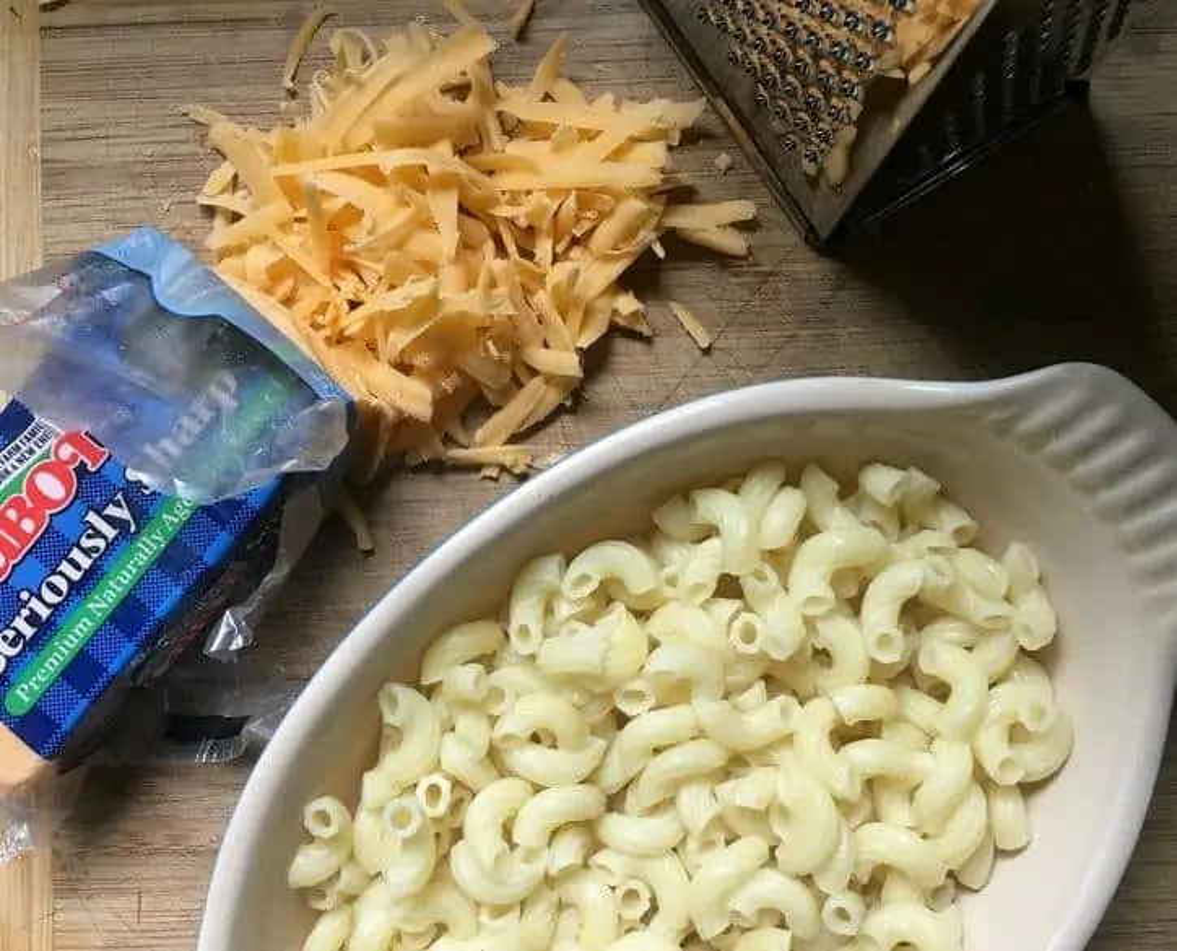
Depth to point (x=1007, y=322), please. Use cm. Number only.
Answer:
52.8
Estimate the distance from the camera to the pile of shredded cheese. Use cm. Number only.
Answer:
50.7
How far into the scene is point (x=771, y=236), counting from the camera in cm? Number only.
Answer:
53.0
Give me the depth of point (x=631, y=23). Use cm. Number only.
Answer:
53.6
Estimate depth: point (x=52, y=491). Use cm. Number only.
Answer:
48.6
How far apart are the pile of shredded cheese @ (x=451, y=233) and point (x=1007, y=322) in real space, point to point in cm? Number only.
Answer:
13.8
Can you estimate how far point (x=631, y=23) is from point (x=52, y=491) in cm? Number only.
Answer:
18.3
